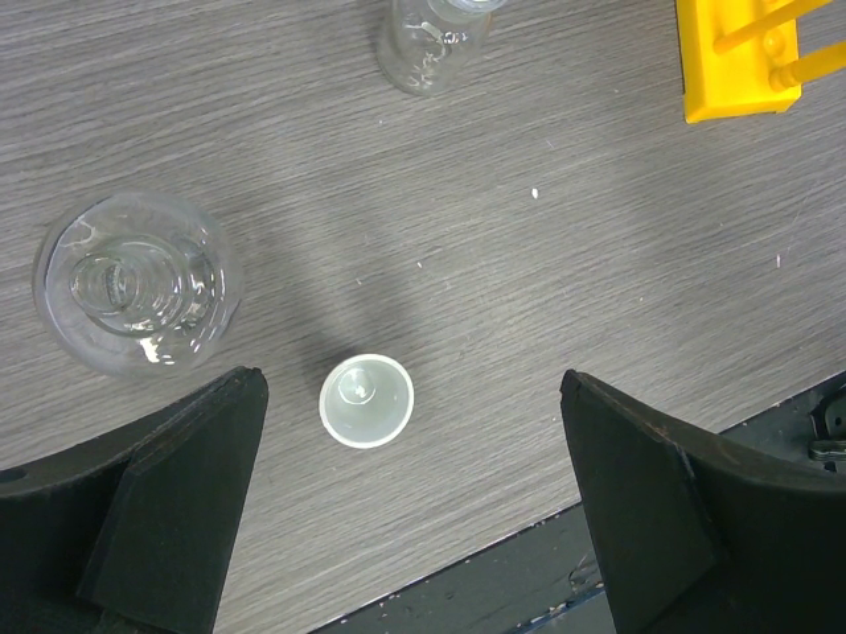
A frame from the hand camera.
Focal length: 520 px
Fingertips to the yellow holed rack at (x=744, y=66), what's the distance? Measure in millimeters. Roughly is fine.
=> 309
